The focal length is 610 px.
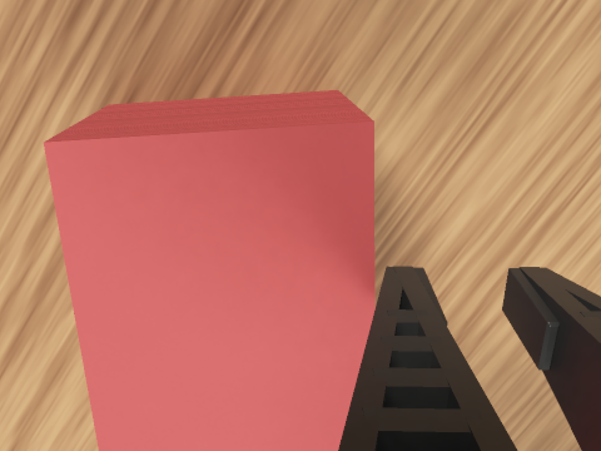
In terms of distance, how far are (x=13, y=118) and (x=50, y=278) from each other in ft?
0.138

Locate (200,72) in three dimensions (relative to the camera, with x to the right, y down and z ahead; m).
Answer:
(-0.023, -0.036, 0.141)

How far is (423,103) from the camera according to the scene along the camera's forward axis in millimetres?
147

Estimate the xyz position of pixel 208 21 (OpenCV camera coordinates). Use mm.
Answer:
(-21, -46, 137)

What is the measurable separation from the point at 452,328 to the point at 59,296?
0.106m

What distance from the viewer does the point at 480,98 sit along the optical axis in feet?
0.483

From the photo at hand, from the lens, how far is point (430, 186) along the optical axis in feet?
0.504

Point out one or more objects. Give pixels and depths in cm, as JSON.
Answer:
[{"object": "block", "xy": [219, 267], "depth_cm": 10.6}]

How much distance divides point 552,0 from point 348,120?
0.234 feet

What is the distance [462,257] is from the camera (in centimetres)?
16.0

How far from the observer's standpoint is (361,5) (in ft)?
0.454

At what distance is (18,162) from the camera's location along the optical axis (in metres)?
0.144

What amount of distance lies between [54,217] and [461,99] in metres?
0.104

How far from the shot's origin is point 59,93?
14.0 cm

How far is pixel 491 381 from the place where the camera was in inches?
6.82
